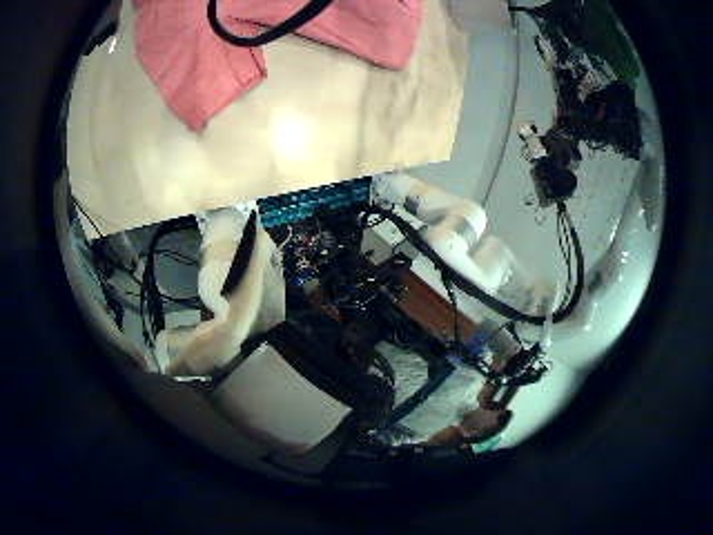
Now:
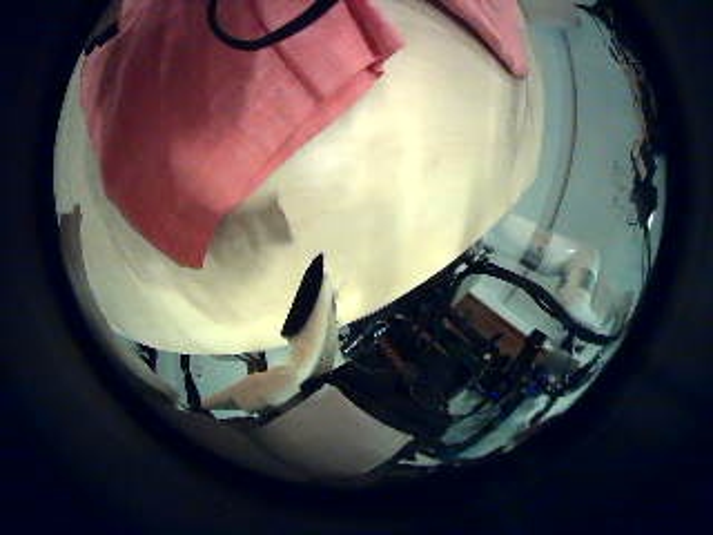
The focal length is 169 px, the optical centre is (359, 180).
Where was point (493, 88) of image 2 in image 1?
[355, 76]
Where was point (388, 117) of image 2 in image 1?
[273, 89]
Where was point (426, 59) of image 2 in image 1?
[295, 66]
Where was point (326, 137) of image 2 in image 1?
[249, 94]
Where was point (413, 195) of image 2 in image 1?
[285, 123]
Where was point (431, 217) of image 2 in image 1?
[299, 138]
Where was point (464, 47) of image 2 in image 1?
[326, 56]
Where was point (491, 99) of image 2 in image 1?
[351, 82]
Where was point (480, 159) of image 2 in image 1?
[339, 115]
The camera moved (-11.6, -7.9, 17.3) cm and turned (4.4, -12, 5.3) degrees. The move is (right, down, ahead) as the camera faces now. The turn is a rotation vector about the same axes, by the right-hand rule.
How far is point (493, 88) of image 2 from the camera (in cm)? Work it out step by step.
Match in image 1: (355, 76)
Lens distortion: too large to triangulate
Estimated depth ~ 14.5 cm
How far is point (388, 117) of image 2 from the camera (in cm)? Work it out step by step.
Match in image 1: (273, 89)
Lens distortion: too large to triangulate
Estimated depth ~ 9.6 cm
